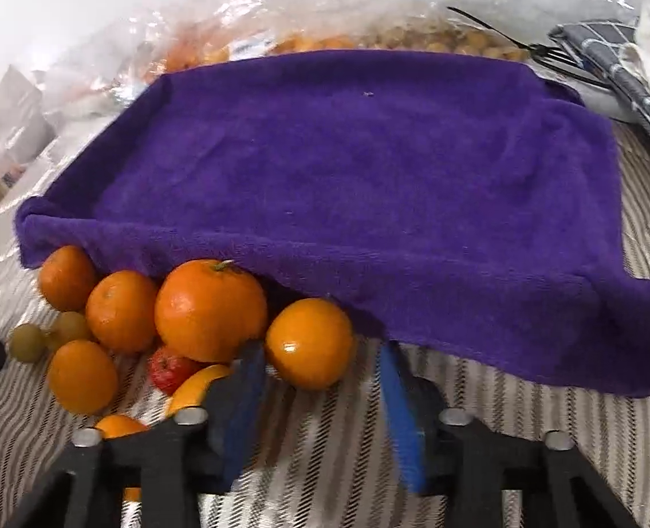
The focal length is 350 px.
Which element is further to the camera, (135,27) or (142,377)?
(135,27)

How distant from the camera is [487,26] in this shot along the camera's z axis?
0.261m

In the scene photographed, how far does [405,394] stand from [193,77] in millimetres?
320

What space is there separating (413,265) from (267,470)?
3.48 inches

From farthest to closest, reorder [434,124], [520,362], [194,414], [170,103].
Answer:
[170,103]
[434,124]
[520,362]
[194,414]

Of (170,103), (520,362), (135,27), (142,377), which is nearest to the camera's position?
(520,362)

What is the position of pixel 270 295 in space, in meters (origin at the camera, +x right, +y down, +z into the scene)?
(-0.022, 0.013, 0.139)

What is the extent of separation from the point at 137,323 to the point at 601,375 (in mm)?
191

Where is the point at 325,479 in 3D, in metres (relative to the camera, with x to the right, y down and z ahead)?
(0.000, 0.075, 0.106)

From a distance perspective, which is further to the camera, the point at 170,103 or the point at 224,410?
the point at 170,103

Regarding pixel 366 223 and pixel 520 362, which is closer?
pixel 520 362

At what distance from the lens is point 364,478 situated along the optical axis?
0.104 m

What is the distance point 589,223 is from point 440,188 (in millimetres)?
80

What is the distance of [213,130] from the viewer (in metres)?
0.254

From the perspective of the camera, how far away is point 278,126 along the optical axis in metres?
0.240

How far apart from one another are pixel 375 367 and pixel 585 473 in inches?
3.47

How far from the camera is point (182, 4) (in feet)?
1.135

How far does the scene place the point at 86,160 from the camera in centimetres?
22.2

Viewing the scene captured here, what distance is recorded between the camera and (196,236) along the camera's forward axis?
0.135m

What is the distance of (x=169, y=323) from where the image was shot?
0.378 feet

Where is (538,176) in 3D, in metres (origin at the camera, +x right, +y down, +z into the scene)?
(0.109, -0.045, 0.153)

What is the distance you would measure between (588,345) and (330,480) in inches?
4.04

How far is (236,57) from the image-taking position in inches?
12.54
